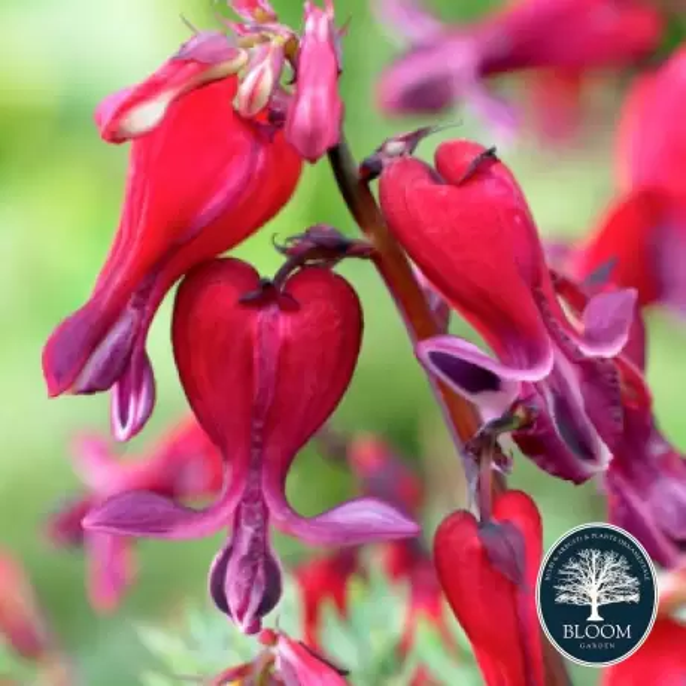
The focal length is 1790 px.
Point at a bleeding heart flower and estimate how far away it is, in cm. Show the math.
Pixel: (169, 218)
Edge pixels: (115, 436), (234, 48)
Apparent span = sqrt((234 - 115)^2 + (436 - 48)^2) = 406 px
True span: about 2.7 cm
Depth = focal length * true span / apparent span = 1790 * 2.7 / 406 = 11.9 cm
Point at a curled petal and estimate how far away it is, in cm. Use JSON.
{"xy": [161, 515], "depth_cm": 12.0}
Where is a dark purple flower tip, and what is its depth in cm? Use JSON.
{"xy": [477, 373], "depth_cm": 11.5}
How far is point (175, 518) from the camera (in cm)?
12.0
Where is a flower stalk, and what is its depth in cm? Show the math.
Pixel: (397, 282)
Edge pixels: (337, 145), (469, 437)
Apparent span = sqrt((469 - 337)^2 + (437 - 145)^2) = 320 px
True span: about 2.2 cm
Depth = focal length * true span / apparent span = 1790 * 2.2 / 320 = 12.3 cm
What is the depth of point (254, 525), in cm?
12.1
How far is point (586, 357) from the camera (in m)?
0.120
